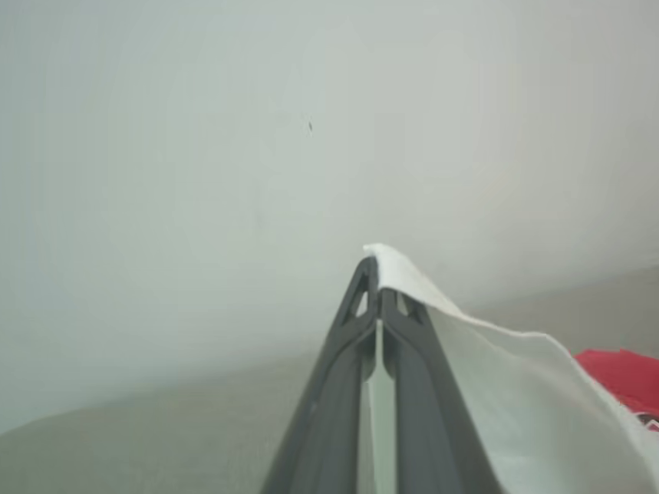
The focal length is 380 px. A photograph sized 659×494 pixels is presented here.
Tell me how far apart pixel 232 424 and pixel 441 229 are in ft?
1.33

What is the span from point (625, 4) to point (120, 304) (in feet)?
2.93

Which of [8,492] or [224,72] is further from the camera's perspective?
[224,72]

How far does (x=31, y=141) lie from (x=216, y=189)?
0.691ft

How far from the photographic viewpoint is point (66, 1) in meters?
0.43

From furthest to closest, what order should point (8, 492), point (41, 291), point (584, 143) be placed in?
point (584, 143)
point (41, 291)
point (8, 492)

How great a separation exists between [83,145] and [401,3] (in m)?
0.44

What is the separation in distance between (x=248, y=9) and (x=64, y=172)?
0.30 m

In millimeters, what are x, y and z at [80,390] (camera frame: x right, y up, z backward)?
(-352, -204, -551)

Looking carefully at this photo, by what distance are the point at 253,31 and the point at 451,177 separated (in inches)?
13.19

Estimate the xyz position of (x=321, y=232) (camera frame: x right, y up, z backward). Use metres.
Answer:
(-0.010, 0.022, -0.547)

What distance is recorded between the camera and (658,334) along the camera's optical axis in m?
0.36

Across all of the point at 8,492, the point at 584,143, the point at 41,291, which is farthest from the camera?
the point at 584,143

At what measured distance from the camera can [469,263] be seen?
60.5cm

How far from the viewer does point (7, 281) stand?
49.7 cm

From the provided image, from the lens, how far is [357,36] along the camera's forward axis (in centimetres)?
48.6

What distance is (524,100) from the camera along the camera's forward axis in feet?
1.78

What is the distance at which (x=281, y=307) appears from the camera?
0.57m

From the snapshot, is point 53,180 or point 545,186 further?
point 545,186

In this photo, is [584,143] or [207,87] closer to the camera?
[207,87]

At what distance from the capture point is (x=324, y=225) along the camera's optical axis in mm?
545

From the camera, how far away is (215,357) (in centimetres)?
57.2

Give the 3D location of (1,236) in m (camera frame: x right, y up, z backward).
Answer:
(-0.398, 0.012, -0.482)
